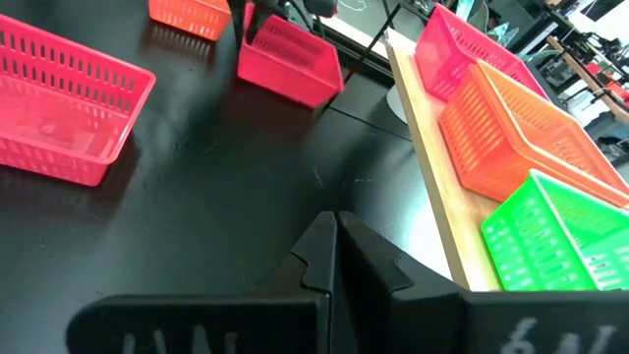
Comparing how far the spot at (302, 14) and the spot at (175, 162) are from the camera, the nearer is the spot at (175, 162).
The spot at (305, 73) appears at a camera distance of 42.5 centimetres.
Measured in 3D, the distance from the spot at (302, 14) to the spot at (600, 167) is 50.5 centimetres.
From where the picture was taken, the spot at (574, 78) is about 293.7 centimetres away.
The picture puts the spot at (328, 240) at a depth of 8.3 centimetres.
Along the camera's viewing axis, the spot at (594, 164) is 29.7 centimetres out.
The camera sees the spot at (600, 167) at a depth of 29.2 centimetres.
